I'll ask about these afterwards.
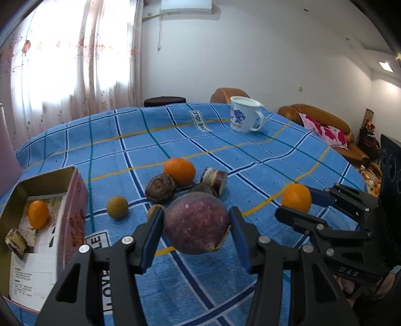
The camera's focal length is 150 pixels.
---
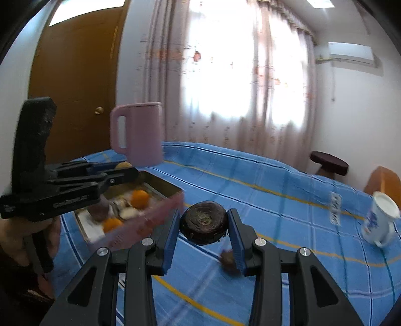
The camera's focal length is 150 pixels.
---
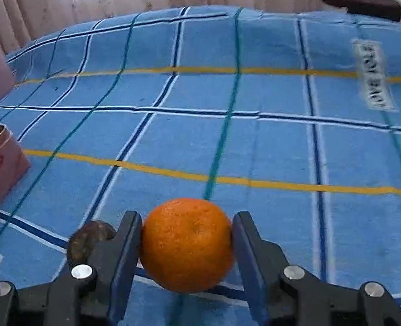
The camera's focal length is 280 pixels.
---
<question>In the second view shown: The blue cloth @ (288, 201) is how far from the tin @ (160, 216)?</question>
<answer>About 29.3 cm</answer>
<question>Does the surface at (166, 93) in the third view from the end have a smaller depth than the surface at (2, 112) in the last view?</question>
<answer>No</answer>
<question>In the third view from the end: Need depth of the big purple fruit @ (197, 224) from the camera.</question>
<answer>About 9.4 cm</answer>
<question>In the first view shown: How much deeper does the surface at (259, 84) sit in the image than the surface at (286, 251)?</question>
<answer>About 204.1 cm</answer>
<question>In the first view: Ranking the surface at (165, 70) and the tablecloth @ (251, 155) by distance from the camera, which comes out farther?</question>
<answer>The surface at (165, 70)</answer>
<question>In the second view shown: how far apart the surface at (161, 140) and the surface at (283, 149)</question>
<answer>About 176.0 cm</answer>
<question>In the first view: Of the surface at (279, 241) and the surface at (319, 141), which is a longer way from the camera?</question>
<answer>The surface at (319, 141)</answer>
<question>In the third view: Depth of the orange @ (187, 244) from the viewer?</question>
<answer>About 11.1 cm</answer>
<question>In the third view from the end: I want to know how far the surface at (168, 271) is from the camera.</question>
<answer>About 11.8 cm</answer>
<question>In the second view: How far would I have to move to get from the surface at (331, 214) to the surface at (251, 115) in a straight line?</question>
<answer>About 124.8 cm</answer>
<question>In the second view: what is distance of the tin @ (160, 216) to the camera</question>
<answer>About 24.1 cm</answer>
